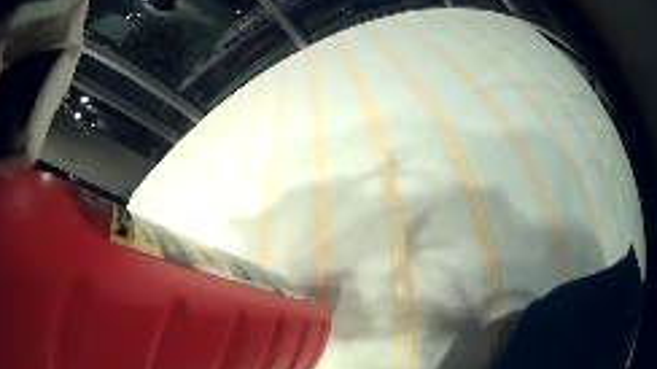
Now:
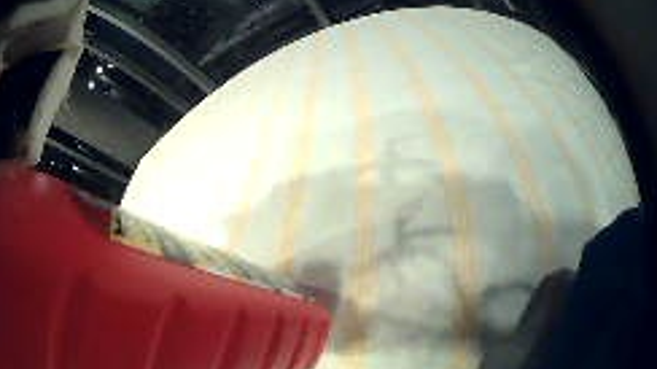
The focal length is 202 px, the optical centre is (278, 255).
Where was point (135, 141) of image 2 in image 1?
[127, 173]
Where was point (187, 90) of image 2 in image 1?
[171, 117]
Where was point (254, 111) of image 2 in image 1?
[230, 159]
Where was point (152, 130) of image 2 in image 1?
[142, 161]
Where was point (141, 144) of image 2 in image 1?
[132, 175]
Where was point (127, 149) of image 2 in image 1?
[120, 181]
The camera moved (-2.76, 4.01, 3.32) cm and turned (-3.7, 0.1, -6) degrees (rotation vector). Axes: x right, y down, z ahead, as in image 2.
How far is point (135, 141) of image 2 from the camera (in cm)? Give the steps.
Same point in image 1: (127, 173)
Lens distortion: too large to triangulate
Depth ~ 181.2 cm
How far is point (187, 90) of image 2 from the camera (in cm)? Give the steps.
Same point in image 1: (171, 117)
Lens distortion: too large to triangulate
Depth ~ 202.4 cm
